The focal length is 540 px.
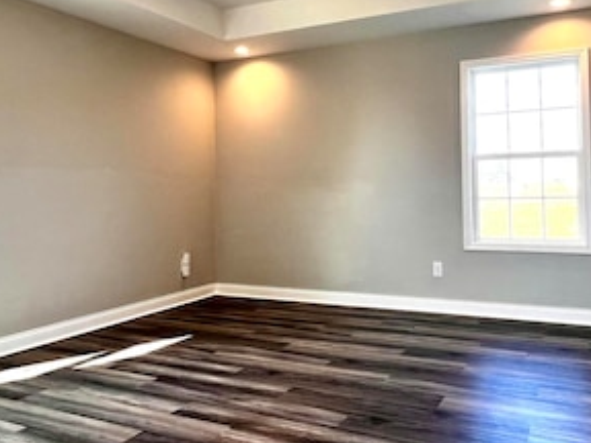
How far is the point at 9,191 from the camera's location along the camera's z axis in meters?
3.95

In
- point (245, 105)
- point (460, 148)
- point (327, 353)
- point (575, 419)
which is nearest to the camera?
point (575, 419)

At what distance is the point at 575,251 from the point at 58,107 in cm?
411

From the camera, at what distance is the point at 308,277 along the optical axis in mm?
5297

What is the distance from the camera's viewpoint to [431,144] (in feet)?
15.0

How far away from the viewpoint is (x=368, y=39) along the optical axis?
479 centimetres

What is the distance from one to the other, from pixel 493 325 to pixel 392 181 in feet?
4.90

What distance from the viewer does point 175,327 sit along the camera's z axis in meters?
4.51

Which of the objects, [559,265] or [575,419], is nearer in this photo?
[575,419]

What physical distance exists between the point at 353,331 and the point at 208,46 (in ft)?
9.55

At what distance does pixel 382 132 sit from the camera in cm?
480

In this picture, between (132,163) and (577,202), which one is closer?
(577,202)

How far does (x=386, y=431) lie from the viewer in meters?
2.44

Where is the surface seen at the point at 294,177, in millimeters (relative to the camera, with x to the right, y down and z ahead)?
(26, -453, 5300)

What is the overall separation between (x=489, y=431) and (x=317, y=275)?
2962mm

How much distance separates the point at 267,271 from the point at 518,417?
10.9 feet

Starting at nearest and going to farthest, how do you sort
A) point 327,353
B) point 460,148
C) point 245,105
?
1. point 327,353
2. point 460,148
3. point 245,105

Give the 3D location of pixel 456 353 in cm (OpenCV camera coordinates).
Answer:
(107, 84, 348)

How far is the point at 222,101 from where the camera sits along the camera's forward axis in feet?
18.5

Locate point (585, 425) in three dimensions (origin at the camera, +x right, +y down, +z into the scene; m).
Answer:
(1.32, 0.91, 2.37)

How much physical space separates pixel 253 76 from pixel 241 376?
321cm

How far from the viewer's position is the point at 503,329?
4005mm

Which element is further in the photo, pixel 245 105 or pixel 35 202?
pixel 245 105
